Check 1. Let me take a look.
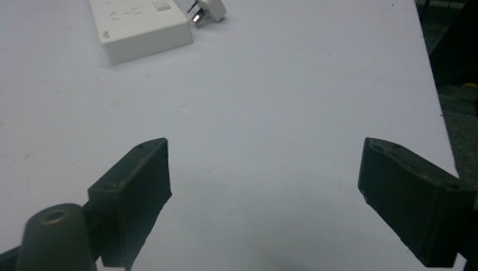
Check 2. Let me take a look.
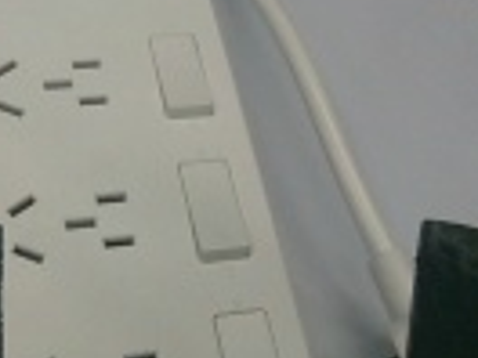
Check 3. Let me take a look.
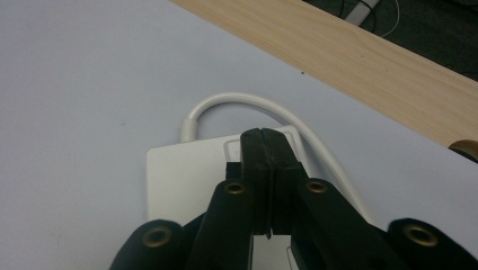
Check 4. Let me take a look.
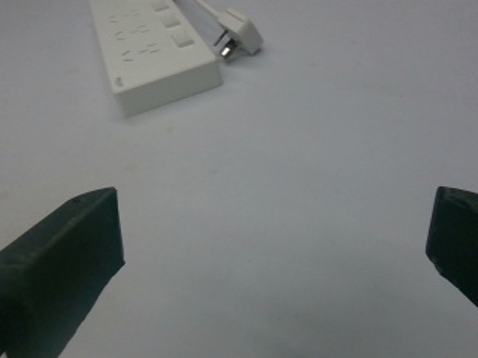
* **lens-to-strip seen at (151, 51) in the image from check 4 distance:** 27.7 centimetres
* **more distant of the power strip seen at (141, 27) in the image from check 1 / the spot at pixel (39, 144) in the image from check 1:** the power strip seen at (141, 27) in the image from check 1
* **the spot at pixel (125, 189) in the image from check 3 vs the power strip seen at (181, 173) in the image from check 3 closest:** the power strip seen at (181, 173) in the image from check 3
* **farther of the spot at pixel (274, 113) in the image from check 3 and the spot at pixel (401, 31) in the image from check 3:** the spot at pixel (401, 31) in the image from check 3
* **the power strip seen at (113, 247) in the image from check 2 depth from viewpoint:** 19.6 centimetres
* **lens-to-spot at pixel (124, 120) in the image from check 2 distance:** 21.5 centimetres
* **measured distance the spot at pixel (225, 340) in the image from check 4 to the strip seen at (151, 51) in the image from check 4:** 23.5 centimetres
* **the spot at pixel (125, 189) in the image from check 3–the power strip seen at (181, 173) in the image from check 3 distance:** 4.6 centimetres
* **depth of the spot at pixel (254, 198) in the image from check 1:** 15.5 centimetres
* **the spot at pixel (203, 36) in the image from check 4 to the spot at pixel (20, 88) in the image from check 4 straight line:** 18.8 centimetres
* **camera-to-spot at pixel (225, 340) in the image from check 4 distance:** 14.5 centimetres
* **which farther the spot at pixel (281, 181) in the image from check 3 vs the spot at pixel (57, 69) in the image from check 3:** the spot at pixel (57, 69) in the image from check 3
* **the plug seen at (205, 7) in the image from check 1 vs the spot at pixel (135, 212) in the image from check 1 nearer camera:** the spot at pixel (135, 212) in the image from check 1
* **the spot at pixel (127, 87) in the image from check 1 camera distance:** 22.8 centimetres
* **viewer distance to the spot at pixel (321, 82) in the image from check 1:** 22.4 centimetres
